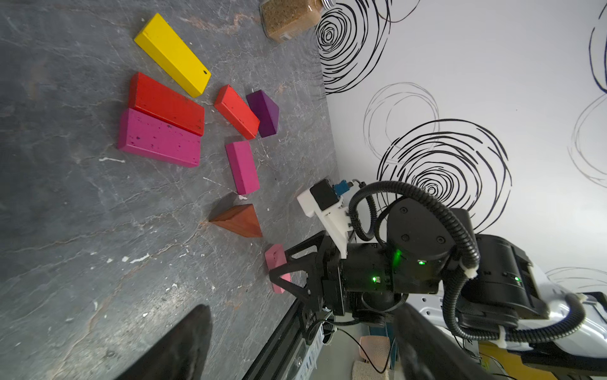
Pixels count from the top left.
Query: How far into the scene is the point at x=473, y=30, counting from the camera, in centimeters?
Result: 48.5
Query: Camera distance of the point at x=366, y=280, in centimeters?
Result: 24.7
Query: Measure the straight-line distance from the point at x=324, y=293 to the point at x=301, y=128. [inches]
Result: 12.0
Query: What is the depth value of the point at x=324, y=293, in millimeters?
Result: 254
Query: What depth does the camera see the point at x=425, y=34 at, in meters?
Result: 0.525
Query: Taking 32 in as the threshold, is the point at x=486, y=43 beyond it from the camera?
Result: No.
